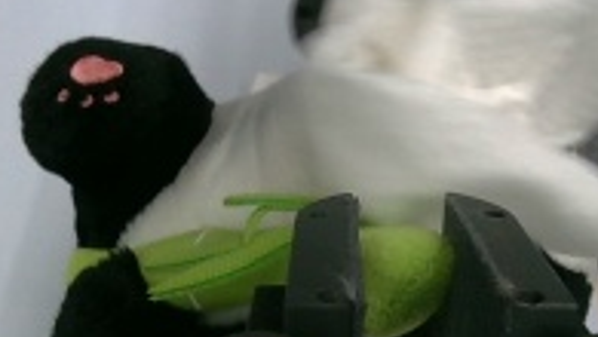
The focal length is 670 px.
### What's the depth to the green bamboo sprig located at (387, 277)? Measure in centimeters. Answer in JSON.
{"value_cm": 10}

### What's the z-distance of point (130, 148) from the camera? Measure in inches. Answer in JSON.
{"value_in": 7}

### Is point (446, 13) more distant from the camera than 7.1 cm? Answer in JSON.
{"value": true}

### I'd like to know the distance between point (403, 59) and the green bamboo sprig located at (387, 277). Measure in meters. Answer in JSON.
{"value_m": 0.06}

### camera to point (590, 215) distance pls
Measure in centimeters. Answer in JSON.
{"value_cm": 13}

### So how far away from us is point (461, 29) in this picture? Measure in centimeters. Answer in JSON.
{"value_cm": 14}

